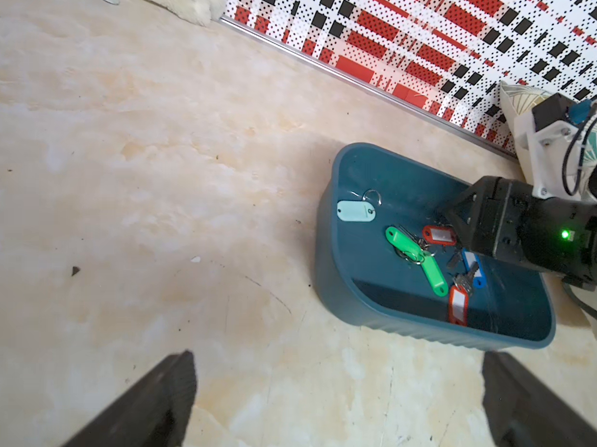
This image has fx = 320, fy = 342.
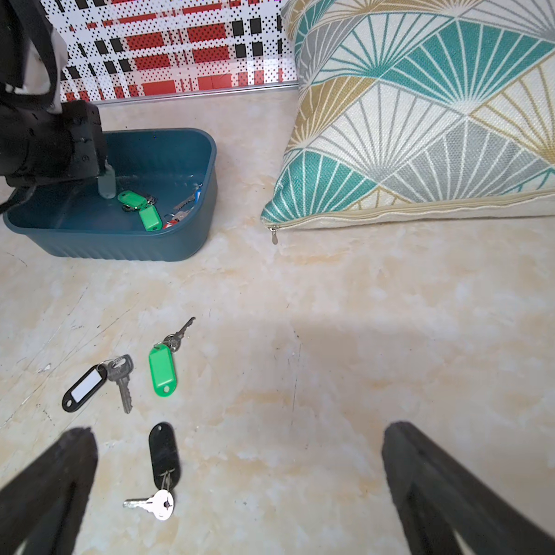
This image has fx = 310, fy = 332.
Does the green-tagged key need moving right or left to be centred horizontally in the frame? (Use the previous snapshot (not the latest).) Left.
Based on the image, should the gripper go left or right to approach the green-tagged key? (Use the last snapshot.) Left.
